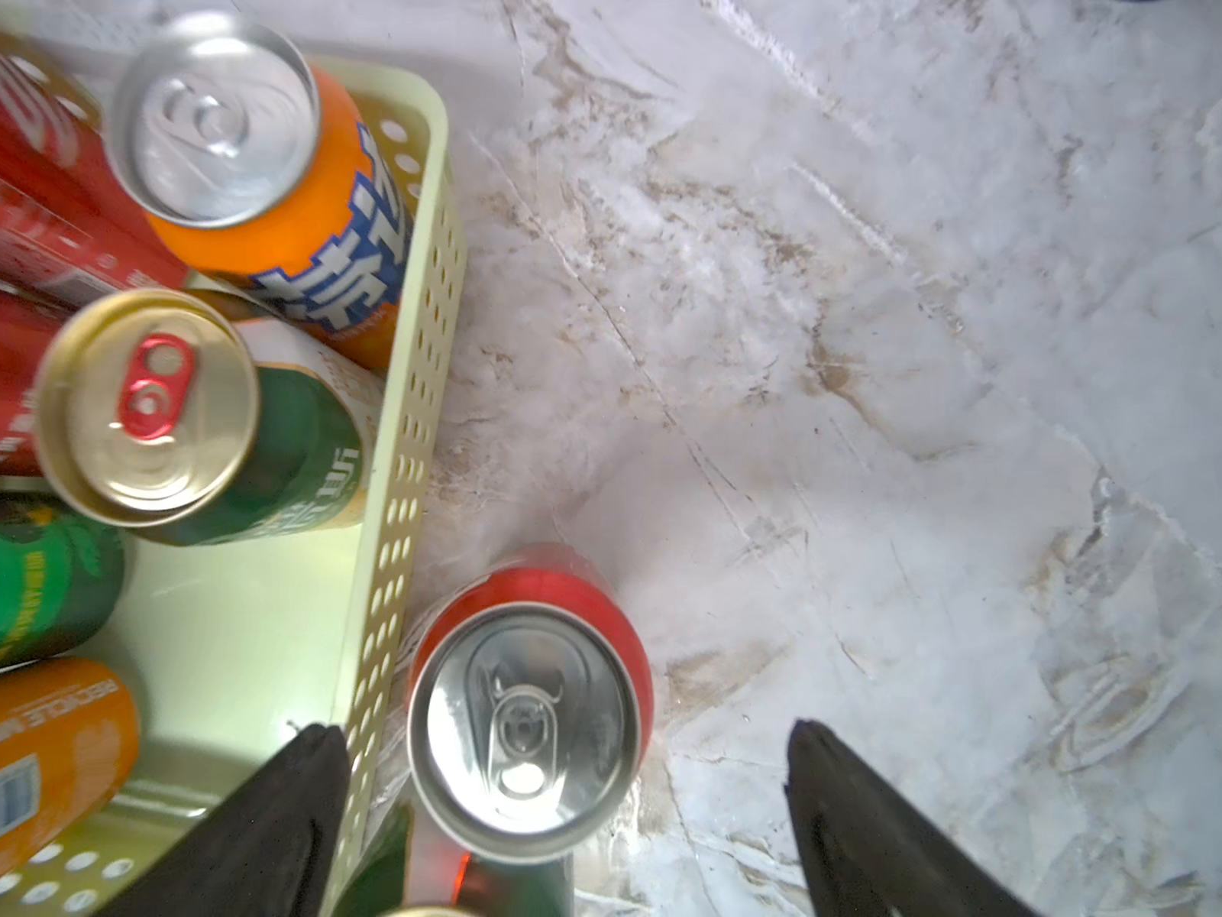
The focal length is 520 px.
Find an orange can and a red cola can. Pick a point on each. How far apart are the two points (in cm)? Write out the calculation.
Orange can: pixel (244, 150), depth ≈ 13.1 cm
Red cola can: pixel (534, 682), depth ≈ 12.4 cm
Gap in the image plane ≈ 14.4 cm
Depth gap = 13.1 - 12.4 = 0.7 cm
Straight-line distance = √(gap in the image plane² + depth gap²) = √(14.4² + 0.7²) = 14.4 cm
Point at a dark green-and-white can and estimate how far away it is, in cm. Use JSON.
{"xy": [208, 422], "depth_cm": 12.4}
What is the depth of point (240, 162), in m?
0.131
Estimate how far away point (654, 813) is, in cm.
22.7
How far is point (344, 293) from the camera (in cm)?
16.4
